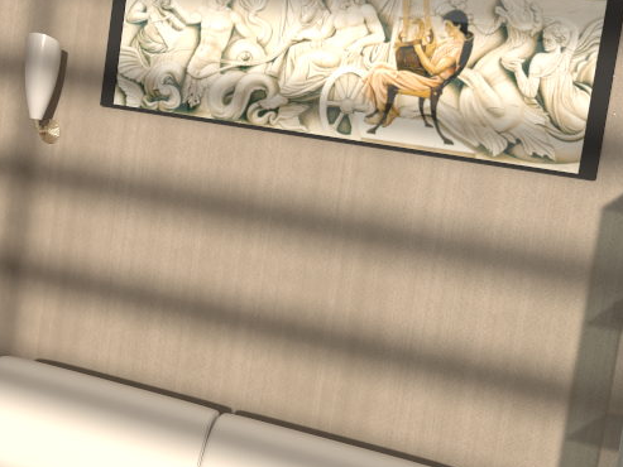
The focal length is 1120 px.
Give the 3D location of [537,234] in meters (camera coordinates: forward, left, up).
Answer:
(3.15, -0.62, 0.00)

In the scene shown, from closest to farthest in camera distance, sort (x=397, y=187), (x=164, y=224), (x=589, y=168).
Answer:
(x=589, y=168), (x=397, y=187), (x=164, y=224)

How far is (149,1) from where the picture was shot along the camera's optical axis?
3.47m

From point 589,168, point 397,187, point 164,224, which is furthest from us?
point 164,224

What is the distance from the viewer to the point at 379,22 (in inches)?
127

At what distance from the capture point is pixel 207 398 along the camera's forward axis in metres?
3.52

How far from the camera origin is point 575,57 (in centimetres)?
307

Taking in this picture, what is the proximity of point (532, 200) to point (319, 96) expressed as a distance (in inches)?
26.7

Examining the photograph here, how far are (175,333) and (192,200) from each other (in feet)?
1.41

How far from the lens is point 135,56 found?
3496 millimetres

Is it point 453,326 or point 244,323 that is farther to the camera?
point 244,323

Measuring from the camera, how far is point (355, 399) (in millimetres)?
3357

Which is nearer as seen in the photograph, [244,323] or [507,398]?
[507,398]

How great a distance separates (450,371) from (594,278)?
480 millimetres

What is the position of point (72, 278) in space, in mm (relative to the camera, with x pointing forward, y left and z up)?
(3645, 785, -149)

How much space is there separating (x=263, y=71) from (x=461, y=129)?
62 centimetres

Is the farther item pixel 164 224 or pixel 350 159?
pixel 164 224

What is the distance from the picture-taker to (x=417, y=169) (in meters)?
3.24

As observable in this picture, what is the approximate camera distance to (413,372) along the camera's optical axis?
329cm

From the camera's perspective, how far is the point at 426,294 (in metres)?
3.26

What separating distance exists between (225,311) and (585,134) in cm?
119

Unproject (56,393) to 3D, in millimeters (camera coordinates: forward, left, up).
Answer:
(3180, 731, -459)

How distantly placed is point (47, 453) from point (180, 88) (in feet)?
3.84
